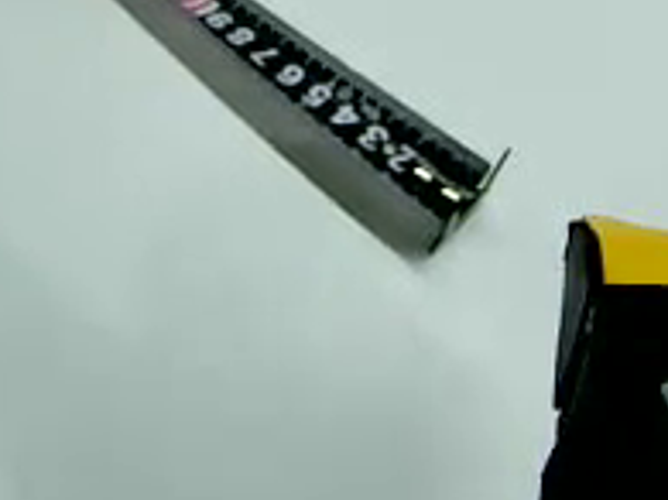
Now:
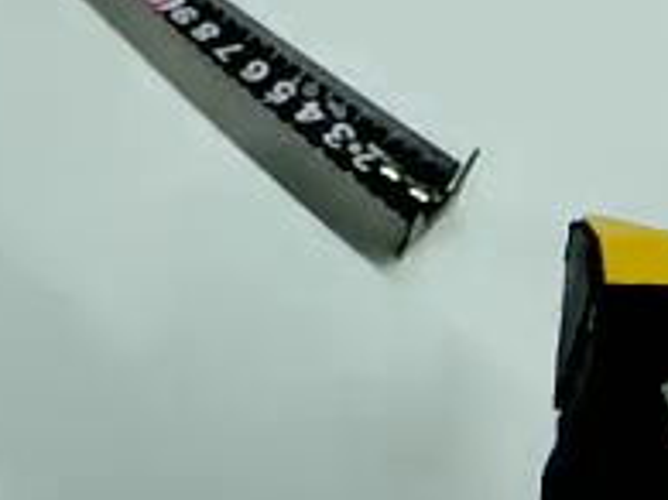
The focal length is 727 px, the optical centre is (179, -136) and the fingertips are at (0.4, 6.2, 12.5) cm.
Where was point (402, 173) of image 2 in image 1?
[435, 173]
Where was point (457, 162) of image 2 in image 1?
[487, 163]
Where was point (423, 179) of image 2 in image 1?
[454, 179]
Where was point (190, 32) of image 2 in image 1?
[225, 36]
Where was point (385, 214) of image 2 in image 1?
[419, 212]
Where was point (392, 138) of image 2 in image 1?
[425, 140]
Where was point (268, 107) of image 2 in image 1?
[305, 110]
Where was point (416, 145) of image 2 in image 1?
[447, 146]
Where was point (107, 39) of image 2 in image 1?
[141, 42]
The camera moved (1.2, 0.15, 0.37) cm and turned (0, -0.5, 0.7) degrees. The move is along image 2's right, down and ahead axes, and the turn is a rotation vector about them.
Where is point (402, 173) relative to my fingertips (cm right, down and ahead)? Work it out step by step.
In image 1: (435, 173)
Lens distortion: too large to triangulate
Depth ≈ 16.0 cm
Right of the camera ≈ 5.4 cm
Down from the camera ≈ 7.5 cm
From the fingertips = (right, down, depth) − fingertips = (5.4, 7.5, 16.0) − (0.4, 6.2, 12.5) = (5.0, 1.3, 3.5) cm
Between the fingers? no
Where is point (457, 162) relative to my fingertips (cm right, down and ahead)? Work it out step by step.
In image 1: (487, 163)
Lens distortion: too large to triangulate
Depth ≈ 16.0 cm
Right of the camera ≈ 6.9 cm
Down from the camera ≈ 7.4 cm
From the fingertips = (right, down, depth) − fingertips = (6.9, 7.4, 16.0) − (0.4, 6.2, 12.5) = (6.5, 1.2, 3.5) cm
Between the fingers? no
